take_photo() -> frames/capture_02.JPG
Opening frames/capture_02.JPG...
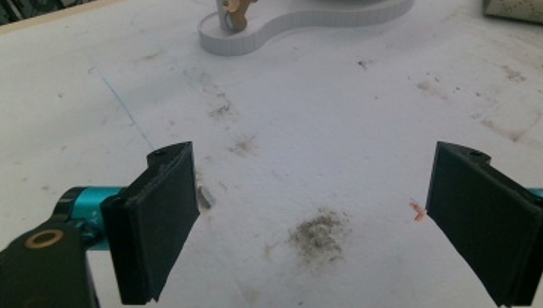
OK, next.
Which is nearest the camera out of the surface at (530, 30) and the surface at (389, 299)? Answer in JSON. {"answer": "surface at (389, 299)"}
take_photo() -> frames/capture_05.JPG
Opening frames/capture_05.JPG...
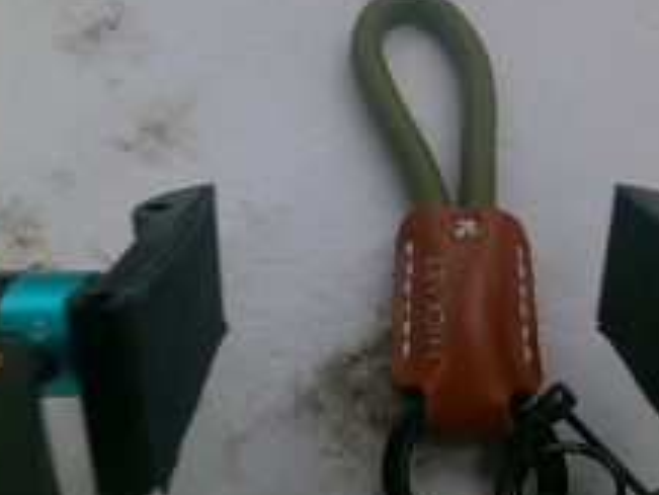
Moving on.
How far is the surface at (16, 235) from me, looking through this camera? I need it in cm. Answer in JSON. {"answer_cm": 13.5}
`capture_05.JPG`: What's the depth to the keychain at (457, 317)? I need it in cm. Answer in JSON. {"answer_cm": 10.8}
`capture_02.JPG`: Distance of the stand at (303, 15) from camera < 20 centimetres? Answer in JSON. {"answer": false}
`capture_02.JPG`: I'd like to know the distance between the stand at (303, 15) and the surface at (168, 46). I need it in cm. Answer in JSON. {"answer_cm": 12.7}
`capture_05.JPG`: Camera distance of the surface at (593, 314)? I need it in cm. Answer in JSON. {"answer_cm": 12.0}
